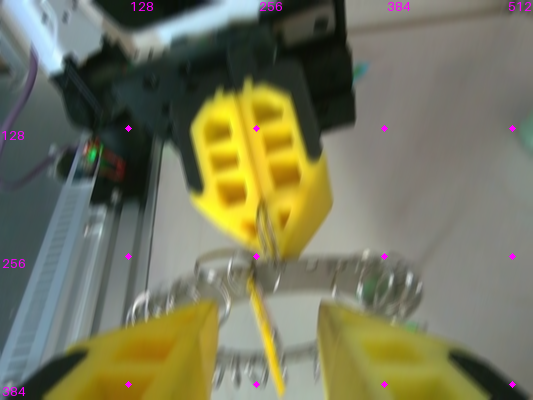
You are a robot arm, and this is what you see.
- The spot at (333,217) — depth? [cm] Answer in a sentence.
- From the viewpoint of this photo, the spot at (333,217) is 37.1 centimeters away.
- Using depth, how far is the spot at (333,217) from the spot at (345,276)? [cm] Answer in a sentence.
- From the spot at (333,217) to the spot at (345,276) it is 24.9 centimeters.
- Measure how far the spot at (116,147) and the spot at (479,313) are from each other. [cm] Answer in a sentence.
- A string stretched from the spot at (116,147) to the spot at (479,313) would measure 43.4 centimeters.
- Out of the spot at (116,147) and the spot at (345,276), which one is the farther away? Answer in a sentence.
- Of the spot at (116,147) and the spot at (345,276), the camera is farther from the spot at (116,147).
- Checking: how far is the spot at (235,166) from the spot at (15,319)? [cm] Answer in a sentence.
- The distance from the spot at (235,166) to the spot at (15,319) is 34.3 centimeters.
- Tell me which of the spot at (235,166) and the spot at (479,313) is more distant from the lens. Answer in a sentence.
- Of the spot at (235,166) and the spot at (479,313), the one sitting further away is the spot at (479,313).
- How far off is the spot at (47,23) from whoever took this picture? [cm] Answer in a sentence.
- The depth of the spot at (47,23) is 31.2 centimeters.
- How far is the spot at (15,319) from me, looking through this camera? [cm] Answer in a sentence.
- The spot at (15,319) lies at roughly 32.5 centimeters from the camera.
